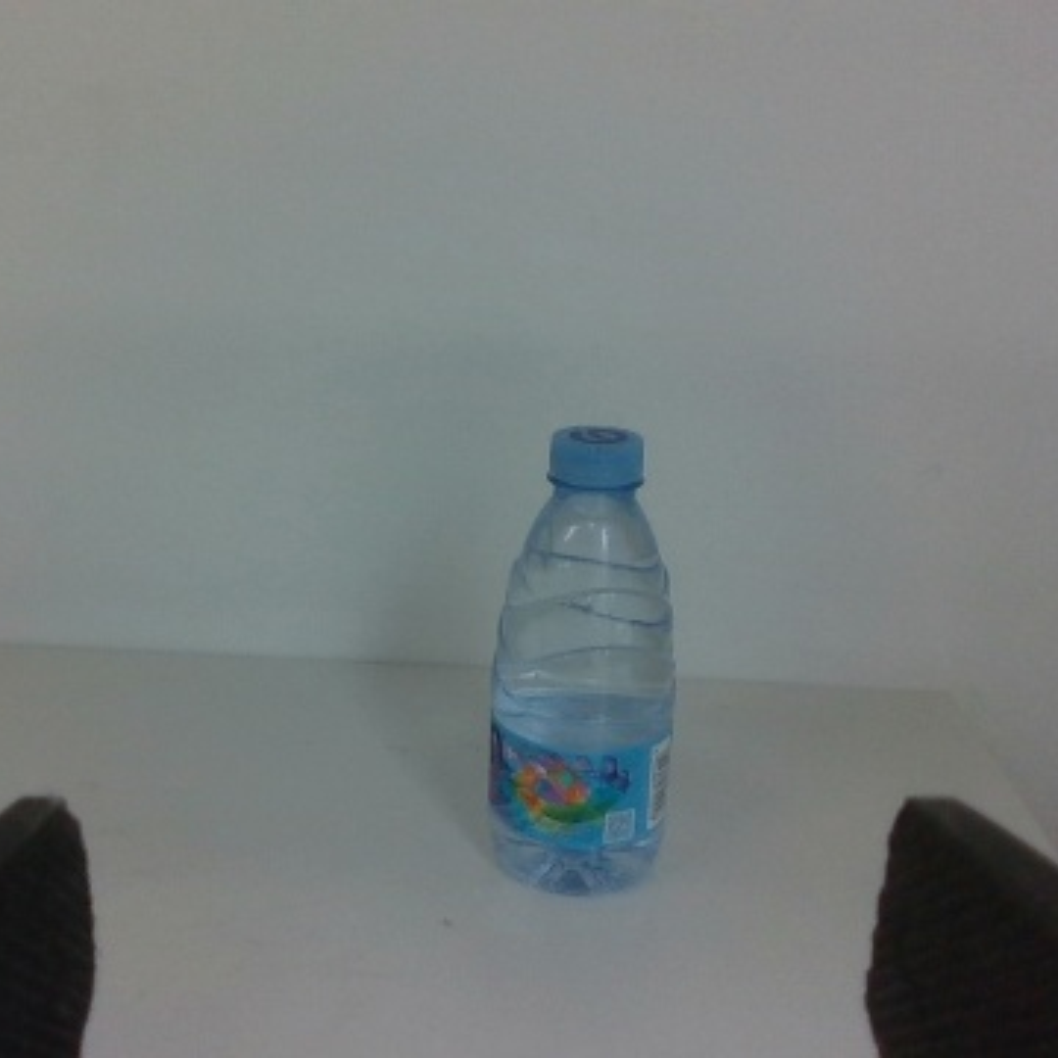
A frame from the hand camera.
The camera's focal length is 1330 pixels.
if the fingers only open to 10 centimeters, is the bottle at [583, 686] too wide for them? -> Nope.
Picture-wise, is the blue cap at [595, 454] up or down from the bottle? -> up
